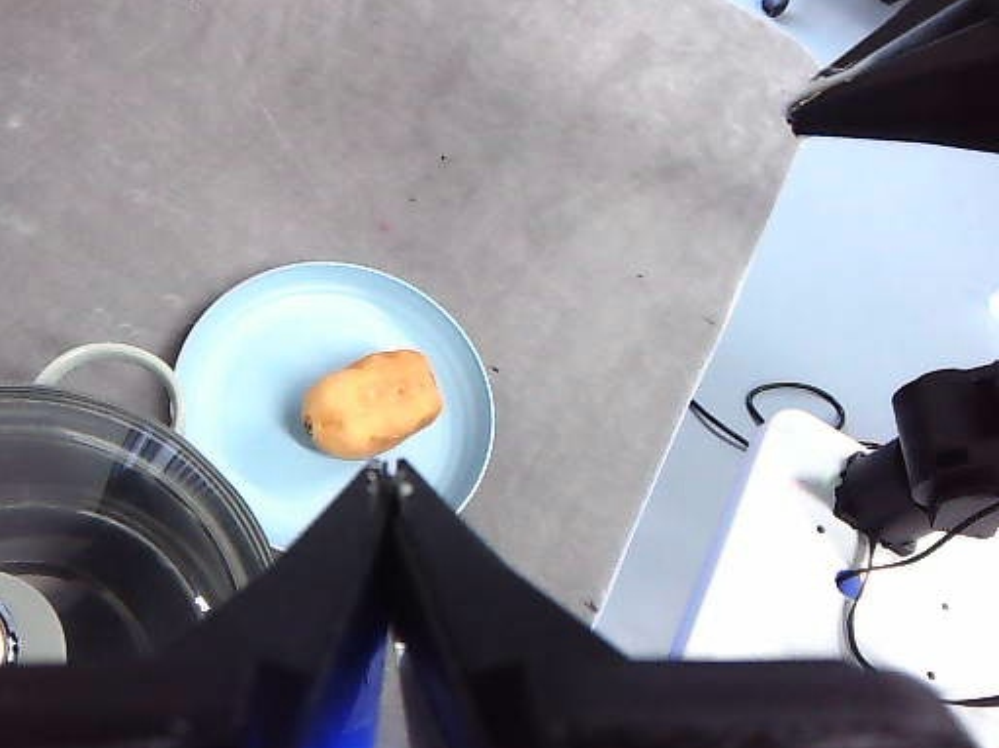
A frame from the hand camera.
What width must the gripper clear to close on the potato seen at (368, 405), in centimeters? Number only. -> 5.8
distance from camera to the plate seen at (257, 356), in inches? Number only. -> 22.5
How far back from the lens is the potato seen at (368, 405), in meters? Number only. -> 0.526
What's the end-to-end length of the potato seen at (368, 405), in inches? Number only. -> 3.5
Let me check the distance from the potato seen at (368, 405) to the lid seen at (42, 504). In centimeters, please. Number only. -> 19.4
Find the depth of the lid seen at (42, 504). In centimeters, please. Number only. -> 39.8
